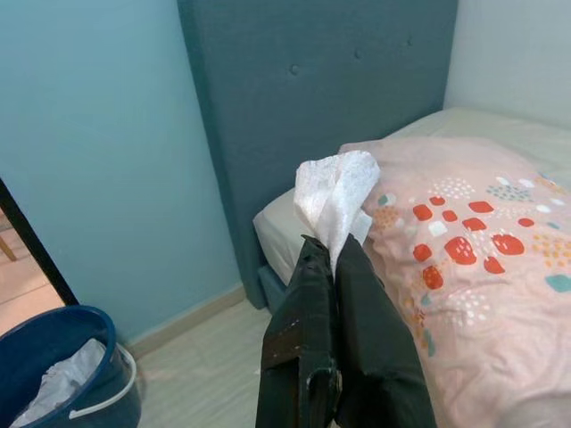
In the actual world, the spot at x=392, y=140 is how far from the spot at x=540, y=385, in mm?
514 mm
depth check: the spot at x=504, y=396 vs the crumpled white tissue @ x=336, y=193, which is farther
the spot at x=504, y=396
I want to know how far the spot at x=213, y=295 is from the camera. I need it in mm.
1150 mm
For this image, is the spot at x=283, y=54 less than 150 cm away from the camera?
yes
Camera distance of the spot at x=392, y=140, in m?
0.763 m
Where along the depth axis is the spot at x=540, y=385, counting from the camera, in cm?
36.6 cm
